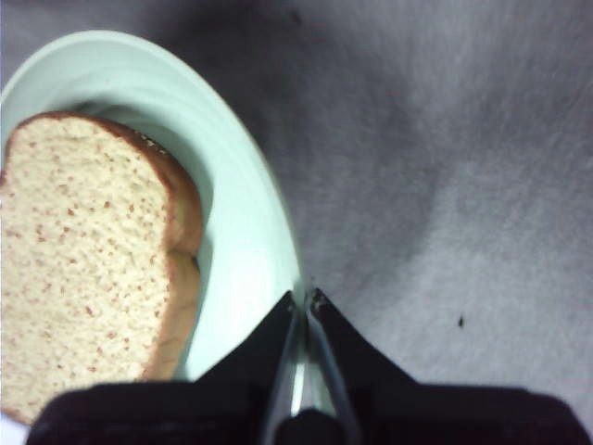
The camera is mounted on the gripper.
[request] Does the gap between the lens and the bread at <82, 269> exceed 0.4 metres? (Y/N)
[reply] N
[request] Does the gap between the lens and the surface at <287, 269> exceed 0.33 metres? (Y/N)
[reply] N
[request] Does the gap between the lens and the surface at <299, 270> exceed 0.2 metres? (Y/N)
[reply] N
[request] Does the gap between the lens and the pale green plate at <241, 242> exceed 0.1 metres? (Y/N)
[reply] Y
